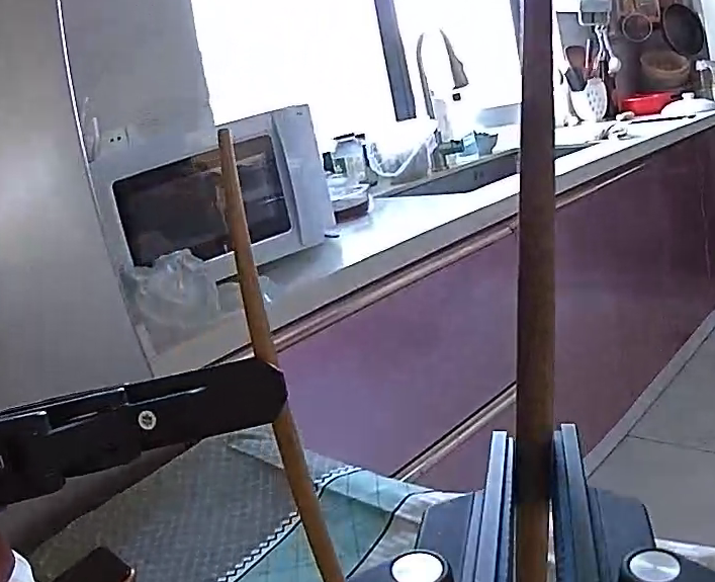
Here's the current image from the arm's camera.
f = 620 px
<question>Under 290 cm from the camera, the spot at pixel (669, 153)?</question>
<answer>yes</answer>
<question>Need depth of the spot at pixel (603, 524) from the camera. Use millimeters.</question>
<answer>The spot at pixel (603, 524) sits about 83 mm away.</answer>
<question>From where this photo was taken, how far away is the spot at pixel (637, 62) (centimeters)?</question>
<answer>The spot at pixel (637, 62) sits about 235.7 cm away.</answer>
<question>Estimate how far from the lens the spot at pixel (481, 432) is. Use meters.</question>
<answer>Roughly 1.144 m from the viewpoint.</answer>
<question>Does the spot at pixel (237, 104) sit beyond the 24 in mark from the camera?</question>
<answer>yes</answer>
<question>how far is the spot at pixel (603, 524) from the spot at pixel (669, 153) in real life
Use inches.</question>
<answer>It comes to 73.0 in.</answer>
